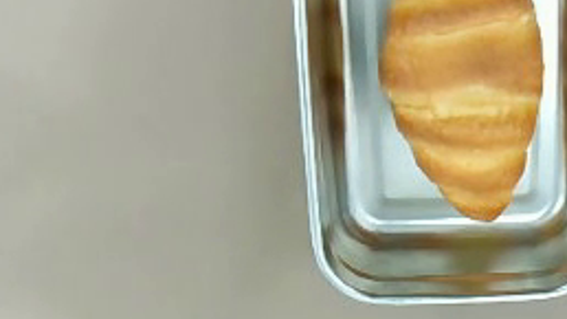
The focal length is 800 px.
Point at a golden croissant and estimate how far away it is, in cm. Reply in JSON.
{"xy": [462, 62], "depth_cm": 31.1}
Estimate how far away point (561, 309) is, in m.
0.403
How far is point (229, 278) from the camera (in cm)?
40.3
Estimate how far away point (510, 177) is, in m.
0.343
